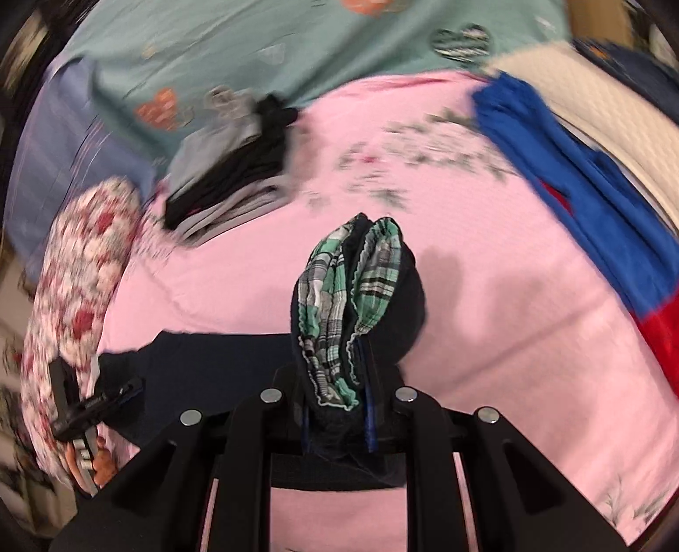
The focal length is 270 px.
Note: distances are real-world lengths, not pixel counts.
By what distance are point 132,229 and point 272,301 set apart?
1.960 feet

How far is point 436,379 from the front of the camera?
195 millimetres

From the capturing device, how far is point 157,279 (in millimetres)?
448

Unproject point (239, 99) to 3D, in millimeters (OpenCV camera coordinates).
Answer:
(-150, -265, 323)

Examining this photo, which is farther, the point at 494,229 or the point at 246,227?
the point at 246,227

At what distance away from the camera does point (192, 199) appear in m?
0.371

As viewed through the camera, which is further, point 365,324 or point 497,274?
point 497,274

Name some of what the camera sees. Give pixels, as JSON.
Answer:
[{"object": "leg cuff", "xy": [357, 297]}, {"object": "floral pillow", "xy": [76, 270]}, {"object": "white quilt", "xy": [607, 117]}]

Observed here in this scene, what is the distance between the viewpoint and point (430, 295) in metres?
0.240

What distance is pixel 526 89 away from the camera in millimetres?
280

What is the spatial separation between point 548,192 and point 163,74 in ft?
2.572

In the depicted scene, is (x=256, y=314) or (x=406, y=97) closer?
(x=256, y=314)

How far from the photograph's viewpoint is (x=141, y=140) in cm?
55.9

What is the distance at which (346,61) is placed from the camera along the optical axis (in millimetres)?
444

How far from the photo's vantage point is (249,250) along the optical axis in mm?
376

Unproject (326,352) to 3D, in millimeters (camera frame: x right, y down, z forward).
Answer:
(-5, 27, 94)

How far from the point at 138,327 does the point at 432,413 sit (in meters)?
0.529

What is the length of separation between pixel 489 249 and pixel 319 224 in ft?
0.690
